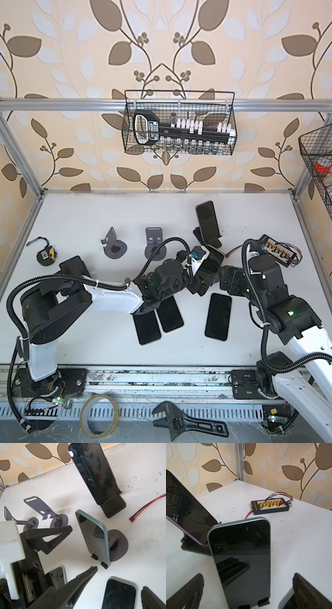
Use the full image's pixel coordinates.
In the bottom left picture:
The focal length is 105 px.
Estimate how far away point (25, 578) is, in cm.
14.6
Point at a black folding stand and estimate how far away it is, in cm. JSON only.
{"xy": [113, 506], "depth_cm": 33.4}
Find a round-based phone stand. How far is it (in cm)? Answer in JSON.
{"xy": [119, 545], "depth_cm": 29.0}
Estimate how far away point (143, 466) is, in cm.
35.6
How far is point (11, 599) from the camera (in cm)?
13.9
